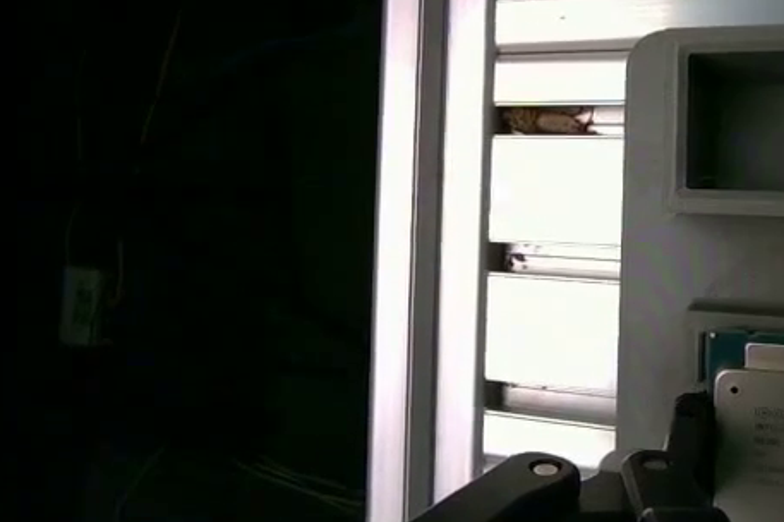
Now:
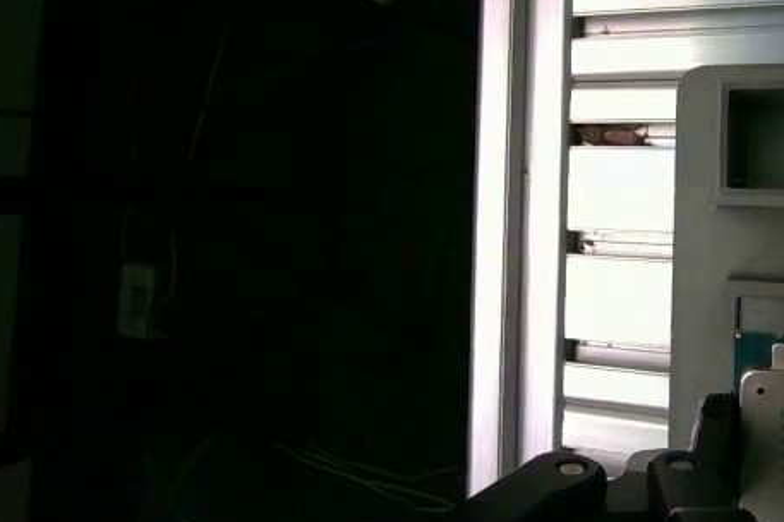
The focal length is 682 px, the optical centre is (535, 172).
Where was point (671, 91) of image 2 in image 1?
[621, 64]
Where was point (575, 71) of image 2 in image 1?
[501, 39]
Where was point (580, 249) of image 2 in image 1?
[508, 266]
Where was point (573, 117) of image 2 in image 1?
[499, 98]
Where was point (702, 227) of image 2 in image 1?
[659, 239]
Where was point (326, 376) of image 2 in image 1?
[282, 385]
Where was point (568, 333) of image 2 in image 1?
[490, 374]
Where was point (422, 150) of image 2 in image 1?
hidden
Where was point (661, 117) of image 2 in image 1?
[609, 98]
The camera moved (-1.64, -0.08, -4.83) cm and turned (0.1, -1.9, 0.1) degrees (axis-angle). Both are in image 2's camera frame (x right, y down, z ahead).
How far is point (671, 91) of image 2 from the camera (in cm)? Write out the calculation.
Same point in image 1: (621, 64)
Lens distortion: small
Corrected for the turn = (621, 64) rotated by (-0.1, 1.9, -0.1) degrees = (644, 65)
Shift in x = 644 − 671 = -27 px
Pixels from centre = 644 − 535 = 109 px
Depth = (focal length × move right − pixels from centre × move ahead) / shift = (682 × (-1.64) − 109 × (-4.83)) / (-27) = (-1118.48 − (-526.47)) / (-27) = -592.01 / (-27) = 21.9 cm
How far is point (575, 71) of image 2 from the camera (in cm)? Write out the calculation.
Same point in image 1: (501, 39)
Lens distortion: small
Corrected for the turn = (501, 39) rotated by (-0.1, 1.9, -0.1) degrees = (523, 40)
Shift in x = 523 − 575 = -52 px
Pixels from centre = 523 − 535 = -12 px
Depth = (focal length × move right − pixels from centre × move ahead) / shift = (682 × (-1.64) − (-12) × (-4.83)) / (-52) = (-1118.48 − 57.96) / (-52) = -1176.44 / (-52) = 22.6 cm
